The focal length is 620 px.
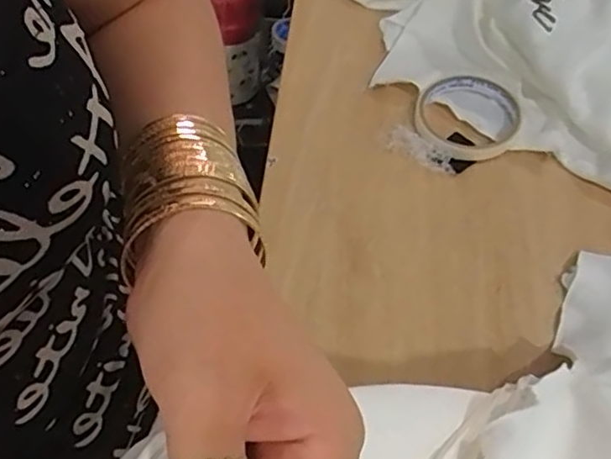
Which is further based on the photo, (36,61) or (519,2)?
(519,2)

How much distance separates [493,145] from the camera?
0.511 meters

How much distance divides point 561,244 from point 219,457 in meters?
0.396

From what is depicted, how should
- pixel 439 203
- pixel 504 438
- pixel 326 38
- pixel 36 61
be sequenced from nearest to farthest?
pixel 36 61
pixel 504 438
pixel 439 203
pixel 326 38

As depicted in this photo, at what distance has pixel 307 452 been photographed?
0.520 ft

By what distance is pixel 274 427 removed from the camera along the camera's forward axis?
0.532 ft

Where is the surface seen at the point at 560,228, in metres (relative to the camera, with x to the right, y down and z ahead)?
(0.196, -0.001, 0.484)

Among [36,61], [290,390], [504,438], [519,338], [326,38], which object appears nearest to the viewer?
[290,390]

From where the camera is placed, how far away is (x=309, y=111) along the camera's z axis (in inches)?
21.37

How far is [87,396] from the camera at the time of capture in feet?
1.177

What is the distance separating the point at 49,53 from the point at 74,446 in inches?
9.60

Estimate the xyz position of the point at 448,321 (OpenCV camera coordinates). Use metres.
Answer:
(0.100, 0.065, 0.438)

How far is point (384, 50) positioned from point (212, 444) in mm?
506

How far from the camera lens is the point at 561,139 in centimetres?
51.9

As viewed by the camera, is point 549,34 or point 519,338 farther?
point 549,34

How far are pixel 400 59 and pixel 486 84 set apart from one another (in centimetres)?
7.9

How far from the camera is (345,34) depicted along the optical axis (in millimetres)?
600

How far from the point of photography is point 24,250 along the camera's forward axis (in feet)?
0.629

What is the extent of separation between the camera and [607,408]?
13.26 inches

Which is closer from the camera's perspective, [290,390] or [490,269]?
[290,390]

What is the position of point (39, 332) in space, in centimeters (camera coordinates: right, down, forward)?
(-12.4, 4.8, 28.4)

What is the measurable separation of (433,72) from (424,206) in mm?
138

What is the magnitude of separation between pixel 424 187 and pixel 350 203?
0.207 feet
